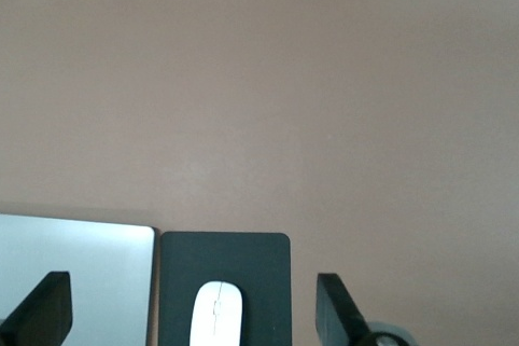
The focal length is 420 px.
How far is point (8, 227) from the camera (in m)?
0.58
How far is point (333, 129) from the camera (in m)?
0.50
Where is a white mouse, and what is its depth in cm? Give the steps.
Pixel: (218, 310)
Endpoints: (191, 332), (240, 335)
Size in pixels = √((240 - 191)² + (335 - 332)²) = 49 px
Actual size ≈ 5.7 cm
Depth = focal length · actual size / size in pixels = 420 · 5.7 / 49 = 48.9 cm
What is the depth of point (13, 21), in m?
0.66
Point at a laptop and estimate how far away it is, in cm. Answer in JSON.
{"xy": [9, 251], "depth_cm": 57.8}
